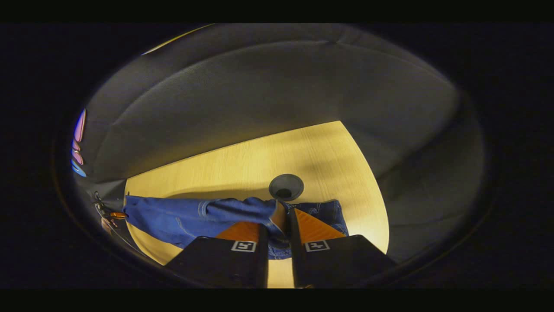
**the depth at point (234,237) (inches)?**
3.2 in

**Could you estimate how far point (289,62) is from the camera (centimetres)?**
15.6 cm

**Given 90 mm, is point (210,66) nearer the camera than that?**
no

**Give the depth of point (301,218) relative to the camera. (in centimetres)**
11.2 cm

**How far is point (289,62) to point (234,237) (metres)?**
0.244 m

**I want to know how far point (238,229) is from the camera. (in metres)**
0.095 m

